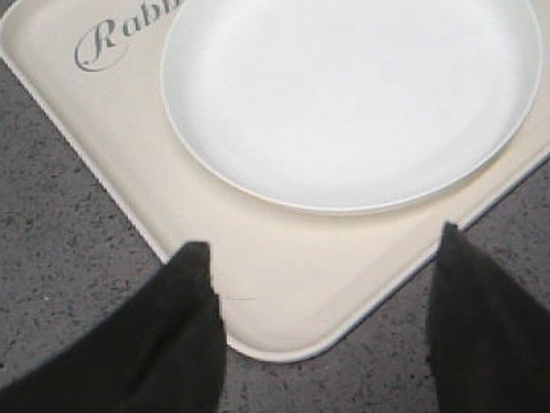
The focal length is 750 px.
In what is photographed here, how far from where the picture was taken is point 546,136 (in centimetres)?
33.2

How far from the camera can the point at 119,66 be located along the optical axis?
1.296ft

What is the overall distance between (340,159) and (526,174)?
0.273ft

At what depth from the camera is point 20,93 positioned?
0.398 meters

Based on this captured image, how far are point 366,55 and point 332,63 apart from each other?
0.69 inches

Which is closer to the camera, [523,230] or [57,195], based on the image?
[523,230]

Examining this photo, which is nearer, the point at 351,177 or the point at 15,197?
the point at 351,177

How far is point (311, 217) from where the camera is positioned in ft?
1.088

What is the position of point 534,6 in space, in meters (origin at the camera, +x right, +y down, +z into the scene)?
(0.134, -0.103, 0.370)

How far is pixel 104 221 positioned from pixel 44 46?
122mm

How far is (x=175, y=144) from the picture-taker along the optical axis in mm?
364

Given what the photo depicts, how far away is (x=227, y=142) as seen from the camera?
0.355 metres

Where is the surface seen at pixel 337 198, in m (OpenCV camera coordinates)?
(0.028, -0.003, 0.331)

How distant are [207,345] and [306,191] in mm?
230

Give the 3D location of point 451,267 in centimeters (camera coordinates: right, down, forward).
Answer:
(2.7, 0.9, 11.4)

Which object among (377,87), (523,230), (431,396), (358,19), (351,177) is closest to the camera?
(431,396)

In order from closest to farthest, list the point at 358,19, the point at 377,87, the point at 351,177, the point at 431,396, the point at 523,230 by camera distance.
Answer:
1. the point at 431,396
2. the point at 523,230
3. the point at 351,177
4. the point at 377,87
5. the point at 358,19

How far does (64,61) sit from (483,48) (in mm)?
220

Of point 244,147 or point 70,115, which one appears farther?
point 70,115

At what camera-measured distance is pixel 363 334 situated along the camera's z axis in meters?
0.302

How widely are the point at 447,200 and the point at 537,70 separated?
0.076 m

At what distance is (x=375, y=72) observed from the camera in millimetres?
363

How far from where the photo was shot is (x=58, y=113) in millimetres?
382
